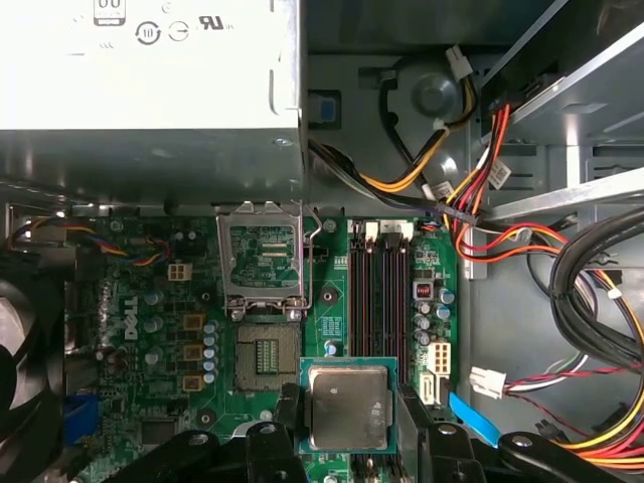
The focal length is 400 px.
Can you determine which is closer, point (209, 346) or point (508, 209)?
point (508, 209)

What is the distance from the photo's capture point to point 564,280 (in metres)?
0.201

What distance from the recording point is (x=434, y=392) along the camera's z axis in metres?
0.239

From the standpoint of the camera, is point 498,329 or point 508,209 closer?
point 508,209

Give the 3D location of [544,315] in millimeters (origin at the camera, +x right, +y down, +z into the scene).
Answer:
(147, 45, 260)

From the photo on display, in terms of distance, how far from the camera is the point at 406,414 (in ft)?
0.425

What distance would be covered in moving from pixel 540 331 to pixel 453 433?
0.623ft

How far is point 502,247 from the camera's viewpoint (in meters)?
0.239

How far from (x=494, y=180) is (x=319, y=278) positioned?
0.379 feet

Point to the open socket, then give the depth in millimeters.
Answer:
(264, 356), 242 millimeters

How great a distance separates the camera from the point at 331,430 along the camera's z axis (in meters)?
0.149

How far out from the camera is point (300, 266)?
0.748ft

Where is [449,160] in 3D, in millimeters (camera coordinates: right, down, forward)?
(83, -57, 260)

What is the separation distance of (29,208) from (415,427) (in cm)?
22.6

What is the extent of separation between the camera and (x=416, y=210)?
0.242m

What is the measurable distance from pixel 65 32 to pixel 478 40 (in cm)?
22.5

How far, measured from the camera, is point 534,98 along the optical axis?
0.624 feet

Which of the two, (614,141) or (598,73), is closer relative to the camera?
(598,73)
